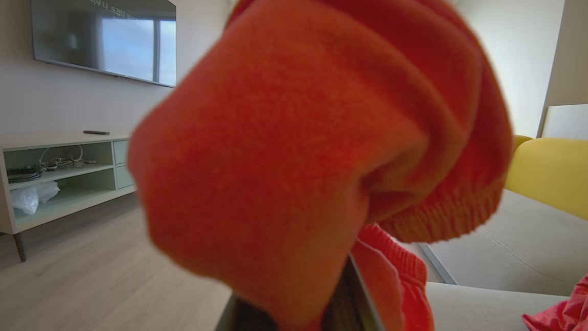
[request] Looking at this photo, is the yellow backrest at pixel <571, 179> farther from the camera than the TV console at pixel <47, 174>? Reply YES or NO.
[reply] NO
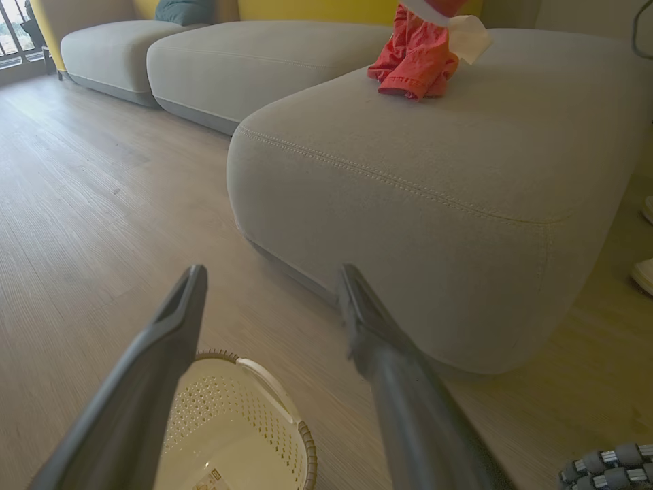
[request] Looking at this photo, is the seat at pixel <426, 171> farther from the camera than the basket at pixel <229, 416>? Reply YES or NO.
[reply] NO
